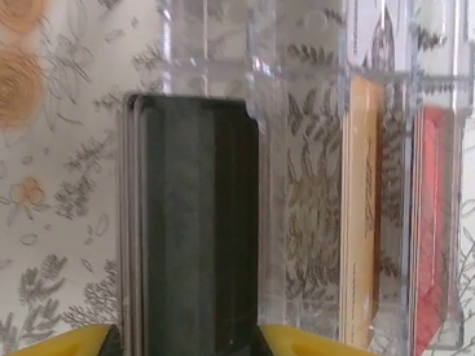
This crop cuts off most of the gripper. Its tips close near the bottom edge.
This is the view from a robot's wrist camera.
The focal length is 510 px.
In gripper coordinates, how is the black card at (192, 242) offset from the fingertips?
Answer:
0.1 inches right, 0.0 inches up, 1.3 inches forward
